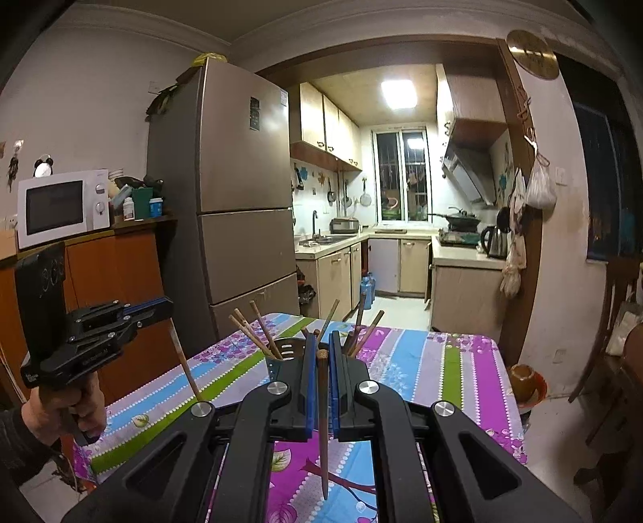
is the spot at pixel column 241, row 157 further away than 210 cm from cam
no
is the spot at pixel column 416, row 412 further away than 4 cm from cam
yes
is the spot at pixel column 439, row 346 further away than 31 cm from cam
yes
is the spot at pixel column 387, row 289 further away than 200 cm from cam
yes
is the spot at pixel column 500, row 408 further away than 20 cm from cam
yes
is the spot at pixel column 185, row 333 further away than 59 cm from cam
yes
